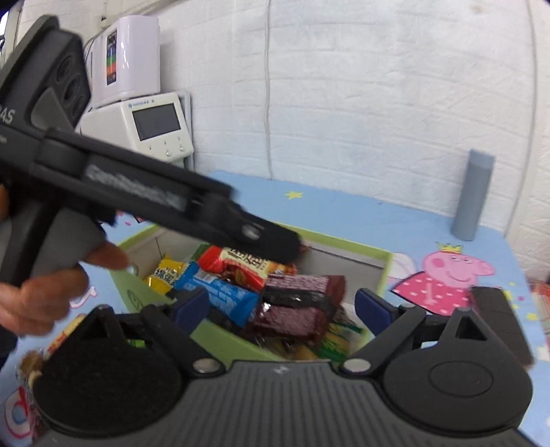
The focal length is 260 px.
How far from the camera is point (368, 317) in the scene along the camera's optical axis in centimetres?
11.6

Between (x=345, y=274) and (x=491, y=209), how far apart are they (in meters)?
0.47

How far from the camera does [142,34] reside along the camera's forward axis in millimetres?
520

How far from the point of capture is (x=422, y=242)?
16.97 inches

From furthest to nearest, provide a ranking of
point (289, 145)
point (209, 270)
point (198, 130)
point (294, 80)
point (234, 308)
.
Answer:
point (198, 130)
point (289, 145)
point (294, 80)
point (209, 270)
point (234, 308)

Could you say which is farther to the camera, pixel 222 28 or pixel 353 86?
pixel 222 28

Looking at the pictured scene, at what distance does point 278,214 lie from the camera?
53.2cm

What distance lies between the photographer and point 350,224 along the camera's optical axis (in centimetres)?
49.5

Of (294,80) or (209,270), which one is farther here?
(294,80)

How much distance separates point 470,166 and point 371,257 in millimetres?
339

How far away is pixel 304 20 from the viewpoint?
47.3 cm

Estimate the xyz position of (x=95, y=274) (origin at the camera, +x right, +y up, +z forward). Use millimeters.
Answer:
(-314, -75, 337)

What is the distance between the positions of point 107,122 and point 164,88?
0.26 m

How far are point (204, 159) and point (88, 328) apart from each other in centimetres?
82.3

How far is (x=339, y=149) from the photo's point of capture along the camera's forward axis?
595 mm

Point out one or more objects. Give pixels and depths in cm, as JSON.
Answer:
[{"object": "blue bar", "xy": [220, 292], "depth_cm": 23.2}, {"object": "maroon packet", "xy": [295, 309], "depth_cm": 18.8}, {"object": "red packet", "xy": [237, 265], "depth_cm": 25.1}]

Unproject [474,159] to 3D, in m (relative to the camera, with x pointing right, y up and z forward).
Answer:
(0.368, 0.137, 0.380)

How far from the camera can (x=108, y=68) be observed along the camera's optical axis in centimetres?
54.7
